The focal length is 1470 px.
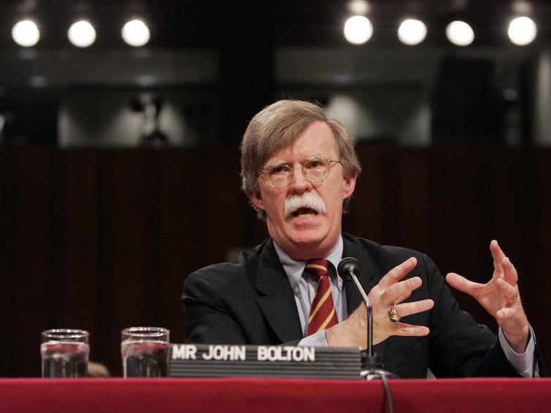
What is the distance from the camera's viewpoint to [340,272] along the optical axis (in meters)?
3.14

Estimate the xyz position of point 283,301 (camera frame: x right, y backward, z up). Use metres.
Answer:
(0.02, -3.74, -0.24)

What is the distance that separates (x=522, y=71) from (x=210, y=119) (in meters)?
2.10

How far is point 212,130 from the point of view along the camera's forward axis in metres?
9.81

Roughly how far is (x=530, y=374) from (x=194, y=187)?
6.63 m

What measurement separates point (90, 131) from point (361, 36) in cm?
190

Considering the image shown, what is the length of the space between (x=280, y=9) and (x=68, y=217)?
1969 mm

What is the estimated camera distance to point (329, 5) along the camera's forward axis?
969 cm

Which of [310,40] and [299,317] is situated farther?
[310,40]

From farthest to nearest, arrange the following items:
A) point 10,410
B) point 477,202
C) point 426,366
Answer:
point 477,202, point 426,366, point 10,410

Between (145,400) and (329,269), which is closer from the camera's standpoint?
(145,400)

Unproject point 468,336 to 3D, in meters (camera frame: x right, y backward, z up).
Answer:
(0.49, -3.75, -0.33)

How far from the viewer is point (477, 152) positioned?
962 cm

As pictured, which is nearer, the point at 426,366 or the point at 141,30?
the point at 426,366

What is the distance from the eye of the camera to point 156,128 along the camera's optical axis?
32.1 feet

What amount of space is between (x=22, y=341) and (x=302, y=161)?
5.74m

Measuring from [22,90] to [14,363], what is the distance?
1.82 meters

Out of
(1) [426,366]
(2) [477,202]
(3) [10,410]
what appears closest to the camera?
(3) [10,410]

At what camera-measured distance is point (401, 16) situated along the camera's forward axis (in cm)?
971

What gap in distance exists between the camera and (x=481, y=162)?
31.5ft

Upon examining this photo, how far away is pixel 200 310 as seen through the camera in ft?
12.3

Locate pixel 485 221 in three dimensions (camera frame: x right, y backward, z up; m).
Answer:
(1.36, -9.52, -0.09)

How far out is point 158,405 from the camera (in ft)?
6.80
